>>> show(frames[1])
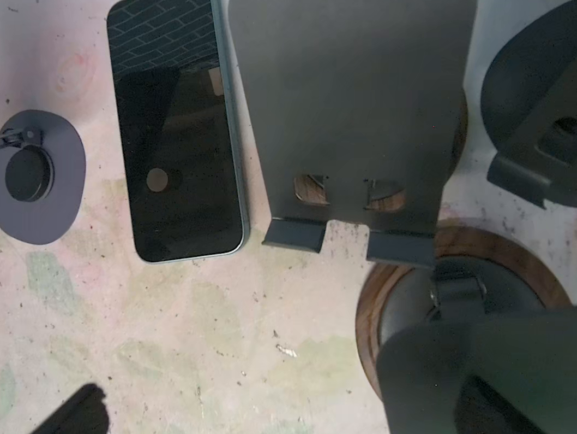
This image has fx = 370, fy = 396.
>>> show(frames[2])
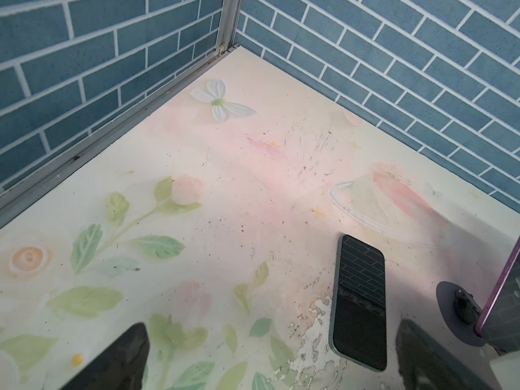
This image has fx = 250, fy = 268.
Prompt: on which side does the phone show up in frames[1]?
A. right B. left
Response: B

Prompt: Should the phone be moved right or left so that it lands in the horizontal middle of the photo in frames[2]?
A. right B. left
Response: B

